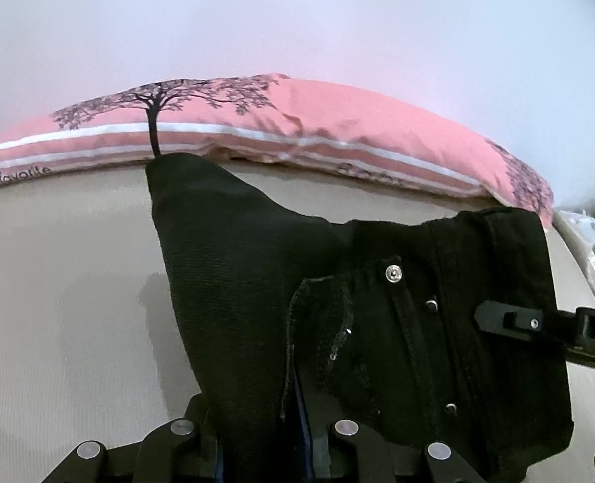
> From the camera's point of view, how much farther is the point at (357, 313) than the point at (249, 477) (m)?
0.049 meters.
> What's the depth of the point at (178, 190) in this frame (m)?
Its depth is about 0.120 meters.
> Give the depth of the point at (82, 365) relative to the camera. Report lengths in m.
Around 0.152 meters.
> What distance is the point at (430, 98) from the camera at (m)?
Approximately 0.458 meters.
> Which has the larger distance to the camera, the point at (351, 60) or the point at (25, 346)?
The point at (351, 60) is farther.
